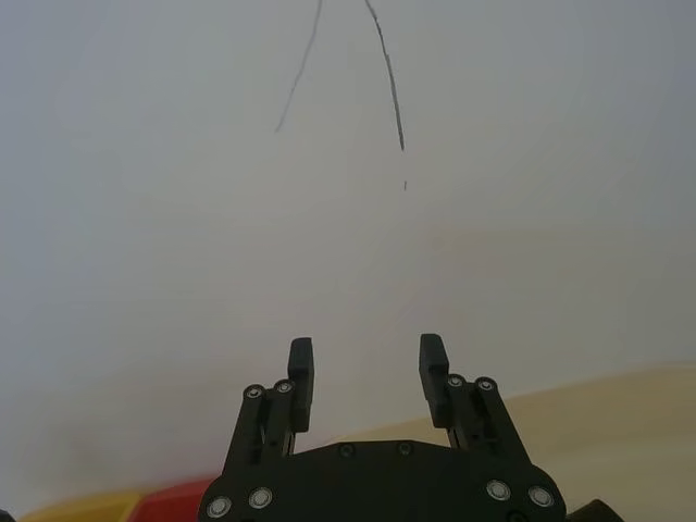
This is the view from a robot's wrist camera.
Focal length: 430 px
lens-to-spot at 72,389 distance ... 41.5 cm.
sensor-to-spot at 263,88 distance ... 28.5 cm.
camera range to the spot at 625,468 ... 34.1 cm.
